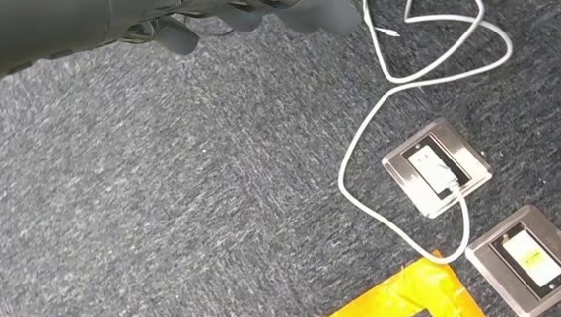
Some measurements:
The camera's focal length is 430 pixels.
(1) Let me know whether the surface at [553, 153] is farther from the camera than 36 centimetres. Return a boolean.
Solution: True
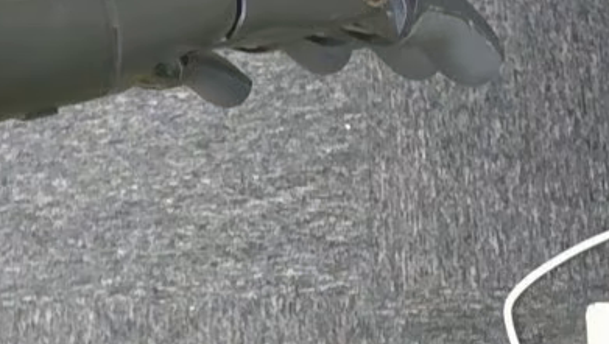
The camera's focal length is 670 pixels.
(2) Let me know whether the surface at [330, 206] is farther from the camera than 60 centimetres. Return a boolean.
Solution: True
